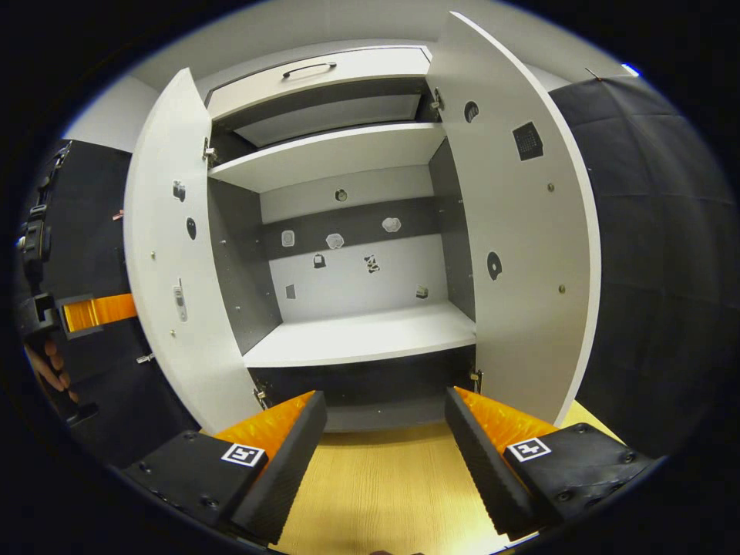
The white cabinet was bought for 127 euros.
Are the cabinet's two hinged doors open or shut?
Both of the cabinet's hinged doors are open.
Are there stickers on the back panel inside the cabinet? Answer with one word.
Yes
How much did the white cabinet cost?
127 euros
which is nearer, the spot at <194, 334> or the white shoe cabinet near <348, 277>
The spot at <194, 334>.
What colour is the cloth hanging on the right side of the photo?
Black or very dark grey
